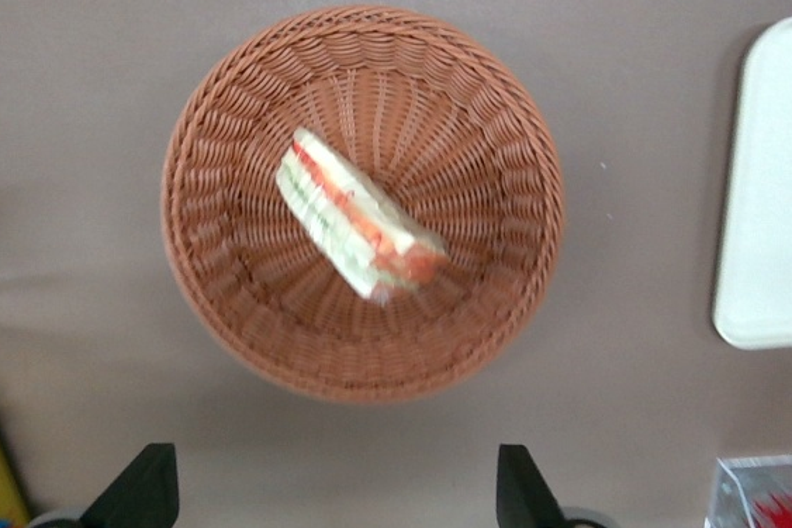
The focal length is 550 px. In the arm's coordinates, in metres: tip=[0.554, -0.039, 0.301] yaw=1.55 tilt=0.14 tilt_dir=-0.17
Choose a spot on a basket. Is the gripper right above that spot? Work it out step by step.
Basket: at (232, 311)
Going straight down, the gripper lands at: (366, 276)
Offset right in the picture ≈ -0.113 m
Offset up in the picture ≈ -0.058 m
Picture right, in the arm's axes = (cos(yaw), sin(yaw)) = (cos(1.55), sin(1.55)) = (0.021, 1.000)
Picture up, in the arm's axes = (-sin(yaw), cos(yaw)) = (-1.000, 0.021)
Move = offset right · picture right + offset up · picture up = -0.113 · (0.021, 1.000) + (-0.058) · (-1.000, 0.021) = (0.056, -0.114) m
New position = tip + move = (0.554, -0.039) + (0.056, -0.114) = (0.610, -0.153) m
Distance to move = √(0.056² + (-0.114)²) = 0.127 m
Lined up (within 0.02 m)? 0.127 ≥ 0.02, so no
